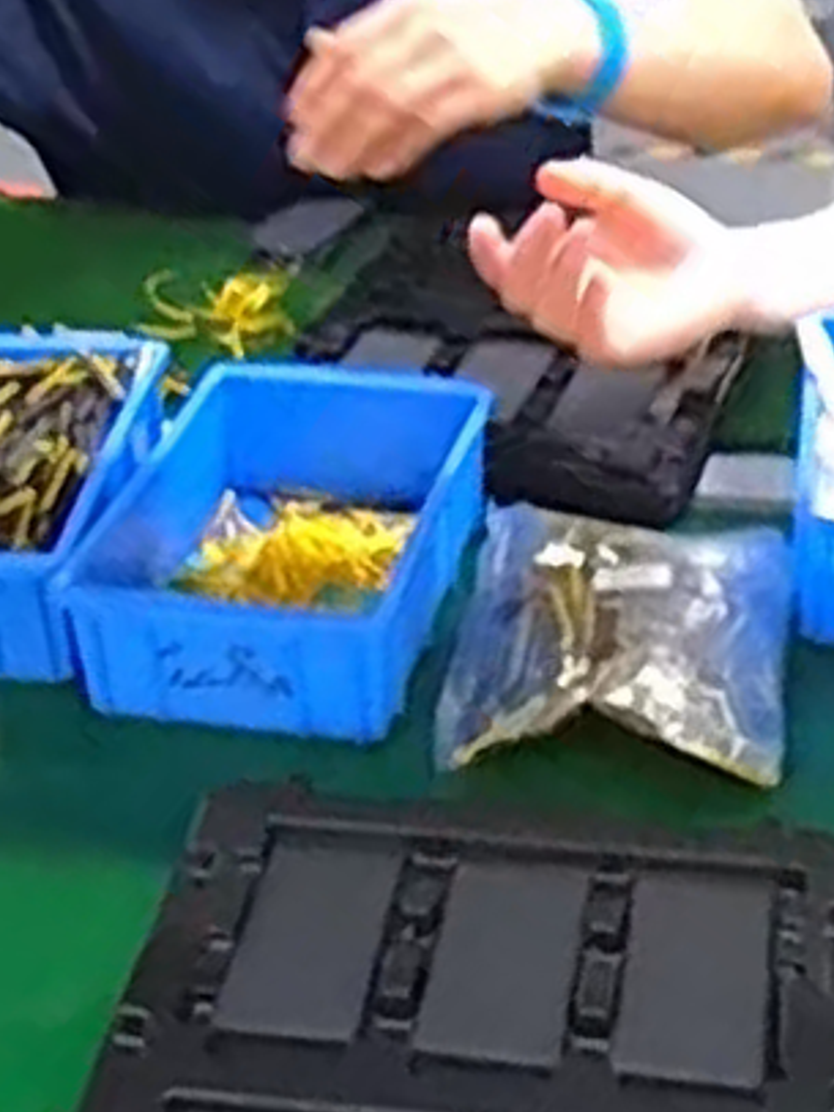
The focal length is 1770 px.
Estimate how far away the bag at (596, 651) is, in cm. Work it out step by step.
Edge pixels: (451, 646), (790, 646)
True span ≈ 13.7 cm
Span in the image = 790 - 451 = 339 px
Depth = focal length · true span / span in the image = 1770 · 13.7 / 339 = 71.5 cm
